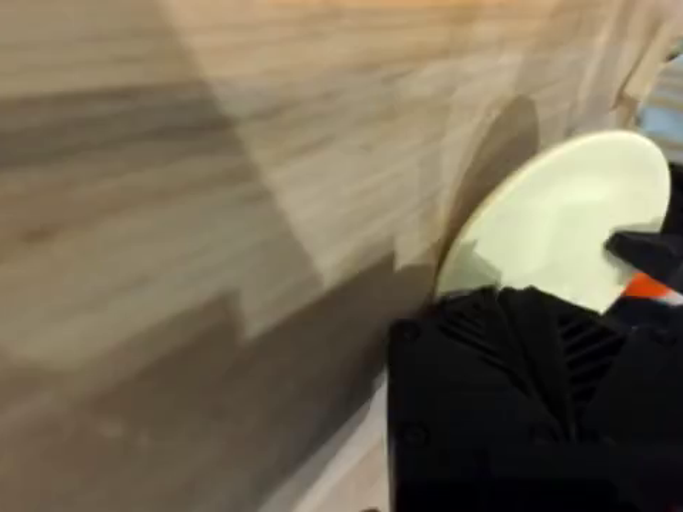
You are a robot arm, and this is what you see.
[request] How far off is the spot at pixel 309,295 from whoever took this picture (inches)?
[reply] 4.7 inches
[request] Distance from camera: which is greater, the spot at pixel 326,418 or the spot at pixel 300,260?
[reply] the spot at pixel 326,418
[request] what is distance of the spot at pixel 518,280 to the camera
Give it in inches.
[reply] 7.7 inches
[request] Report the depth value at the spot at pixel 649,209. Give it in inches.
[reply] 8.4 inches
